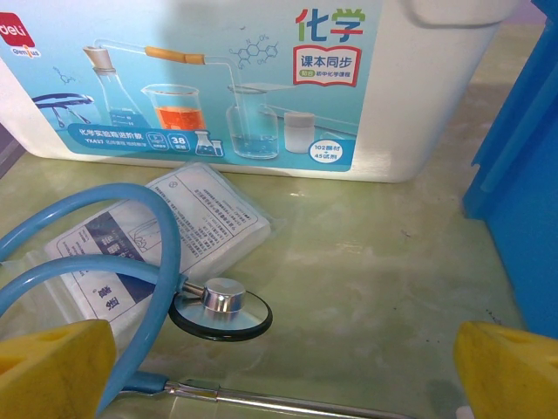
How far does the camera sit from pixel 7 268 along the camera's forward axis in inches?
7.27

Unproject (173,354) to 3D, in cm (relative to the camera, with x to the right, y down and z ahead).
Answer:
(-4.9, 6.7, 15.6)

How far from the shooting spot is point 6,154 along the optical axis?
25.7cm

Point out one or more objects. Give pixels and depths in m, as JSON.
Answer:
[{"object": "blue stethoscope", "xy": [220, 305], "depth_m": 0.146}, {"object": "blue bin wall", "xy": [523, 166], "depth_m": 0.159}, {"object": "plastic-wrapped leaflet", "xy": [207, 220], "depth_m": 0.179}]

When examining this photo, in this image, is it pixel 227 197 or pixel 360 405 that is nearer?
pixel 360 405

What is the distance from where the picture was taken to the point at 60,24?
151mm

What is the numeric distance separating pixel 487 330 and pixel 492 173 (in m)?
0.115

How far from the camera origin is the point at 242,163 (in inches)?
8.35

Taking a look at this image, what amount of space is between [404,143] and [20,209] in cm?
23.7

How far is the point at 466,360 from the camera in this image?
0.091 metres

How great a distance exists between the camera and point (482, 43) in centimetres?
13.9

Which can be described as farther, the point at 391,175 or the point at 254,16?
the point at 391,175

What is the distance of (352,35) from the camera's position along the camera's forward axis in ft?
0.459

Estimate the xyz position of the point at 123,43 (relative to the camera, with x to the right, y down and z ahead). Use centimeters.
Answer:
(-7.1, -7.6, 15.5)

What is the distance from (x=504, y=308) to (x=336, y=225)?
9.3 centimetres

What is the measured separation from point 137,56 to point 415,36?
0.405ft

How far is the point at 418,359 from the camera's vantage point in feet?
0.500

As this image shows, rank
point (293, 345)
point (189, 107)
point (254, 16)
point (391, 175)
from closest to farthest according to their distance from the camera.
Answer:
point (254, 16) < point (293, 345) < point (189, 107) < point (391, 175)
